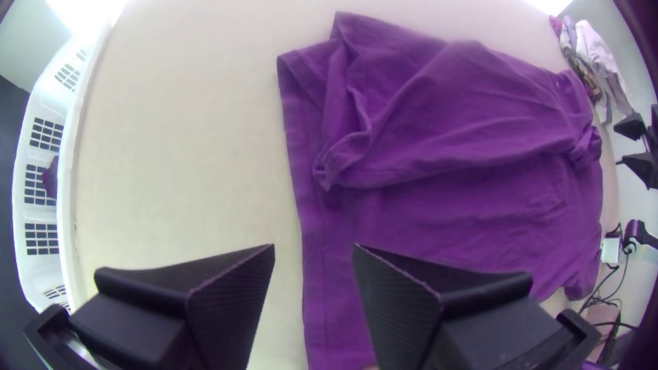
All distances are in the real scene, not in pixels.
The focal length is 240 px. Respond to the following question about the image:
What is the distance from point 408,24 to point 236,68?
206 mm

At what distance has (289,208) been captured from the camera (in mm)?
186

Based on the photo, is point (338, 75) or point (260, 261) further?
point (338, 75)

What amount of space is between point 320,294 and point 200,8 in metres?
0.358

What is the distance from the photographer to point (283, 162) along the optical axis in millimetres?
191

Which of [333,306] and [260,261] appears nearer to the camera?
[260,261]

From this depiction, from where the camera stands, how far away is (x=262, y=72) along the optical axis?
0.202 metres

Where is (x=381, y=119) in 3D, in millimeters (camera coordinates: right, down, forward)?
(53, -54, 171)

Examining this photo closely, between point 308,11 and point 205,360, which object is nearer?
point 205,360

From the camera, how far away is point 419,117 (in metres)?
0.176

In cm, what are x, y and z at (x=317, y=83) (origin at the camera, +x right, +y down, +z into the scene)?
(0.4, -8.9, 18.7)

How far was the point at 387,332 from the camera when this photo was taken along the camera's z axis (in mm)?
68

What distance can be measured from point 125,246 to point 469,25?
1.679 feet

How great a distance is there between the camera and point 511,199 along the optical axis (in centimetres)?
18.0

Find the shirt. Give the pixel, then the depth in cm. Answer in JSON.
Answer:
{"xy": [439, 218], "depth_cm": 17.7}

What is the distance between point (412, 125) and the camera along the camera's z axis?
17.6cm

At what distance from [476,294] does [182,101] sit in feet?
0.832

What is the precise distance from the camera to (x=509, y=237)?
17.6 cm
